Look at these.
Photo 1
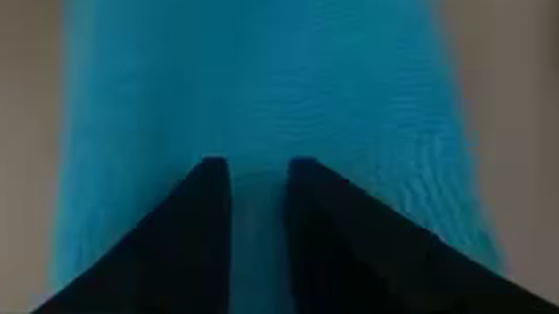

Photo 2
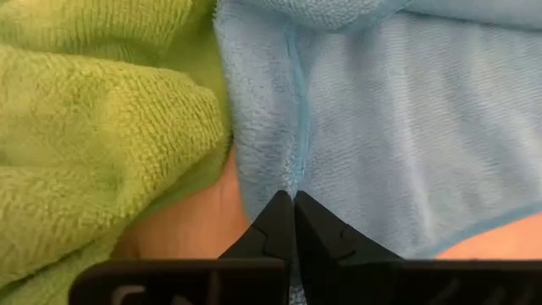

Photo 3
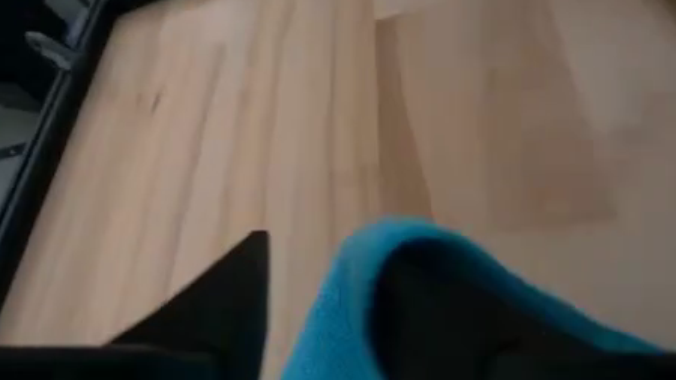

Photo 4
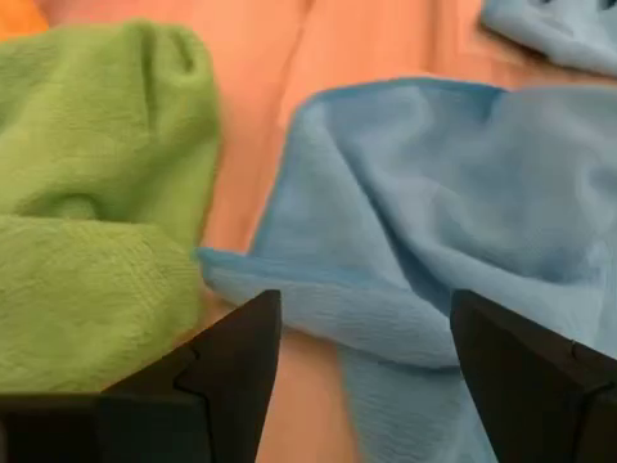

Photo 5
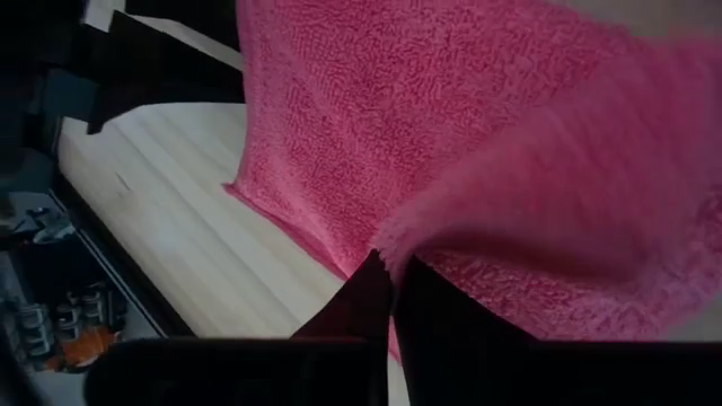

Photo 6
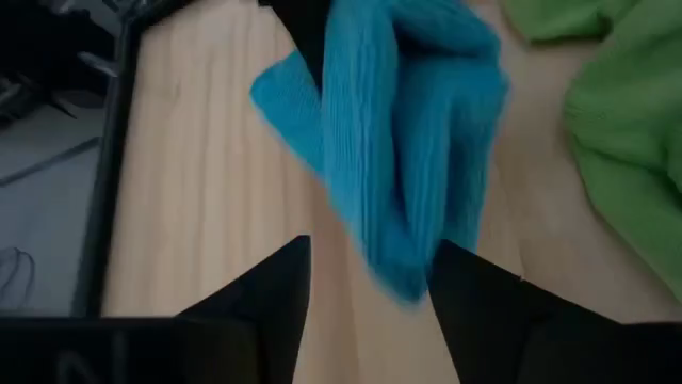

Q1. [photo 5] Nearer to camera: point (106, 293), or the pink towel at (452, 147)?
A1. the pink towel at (452, 147)

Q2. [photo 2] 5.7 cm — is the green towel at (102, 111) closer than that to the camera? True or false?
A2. false

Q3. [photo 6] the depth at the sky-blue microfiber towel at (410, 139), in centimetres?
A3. 10.1 cm

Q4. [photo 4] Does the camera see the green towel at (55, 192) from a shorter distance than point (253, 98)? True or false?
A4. true

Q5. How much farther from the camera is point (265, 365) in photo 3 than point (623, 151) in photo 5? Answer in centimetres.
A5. 10.5 cm

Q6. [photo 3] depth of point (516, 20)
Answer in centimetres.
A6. 25.9 cm

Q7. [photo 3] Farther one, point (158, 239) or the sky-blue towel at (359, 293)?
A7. point (158, 239)

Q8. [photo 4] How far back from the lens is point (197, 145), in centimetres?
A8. 17.7 cm

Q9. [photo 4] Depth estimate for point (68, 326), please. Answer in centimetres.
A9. 11.0 cm

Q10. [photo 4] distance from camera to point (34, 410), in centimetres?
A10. 3.6 cm

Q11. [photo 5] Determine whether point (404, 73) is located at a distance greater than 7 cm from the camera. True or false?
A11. true

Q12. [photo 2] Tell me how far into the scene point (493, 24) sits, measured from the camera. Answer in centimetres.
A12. 15.2 cm

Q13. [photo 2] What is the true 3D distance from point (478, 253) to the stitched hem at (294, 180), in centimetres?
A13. 9.2 cm

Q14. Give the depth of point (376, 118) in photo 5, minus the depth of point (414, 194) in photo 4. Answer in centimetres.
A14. -2.4 cm

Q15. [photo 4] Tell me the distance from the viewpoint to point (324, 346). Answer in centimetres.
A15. 15.0 cm

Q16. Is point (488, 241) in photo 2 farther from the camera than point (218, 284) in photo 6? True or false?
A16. false

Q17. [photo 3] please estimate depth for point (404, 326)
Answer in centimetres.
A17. 9.0 cm

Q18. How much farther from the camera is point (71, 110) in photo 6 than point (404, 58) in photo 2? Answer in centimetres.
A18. 195.5 cm

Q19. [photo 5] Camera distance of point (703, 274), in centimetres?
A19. 10.3 cm

